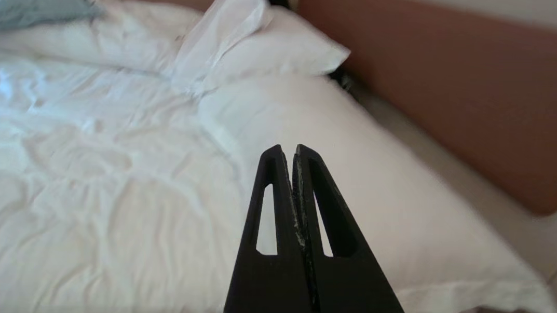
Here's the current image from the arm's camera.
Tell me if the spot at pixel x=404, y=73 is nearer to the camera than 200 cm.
yes
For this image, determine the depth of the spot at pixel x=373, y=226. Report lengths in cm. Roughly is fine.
48 cm, roughly.
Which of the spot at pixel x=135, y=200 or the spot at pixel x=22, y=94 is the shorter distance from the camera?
It looks like the spot at pixel x=135, y=200 is nearer.
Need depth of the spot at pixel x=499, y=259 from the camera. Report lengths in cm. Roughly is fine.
About 49 cm.
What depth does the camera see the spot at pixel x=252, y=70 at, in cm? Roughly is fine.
I'd estimate 106 cm.
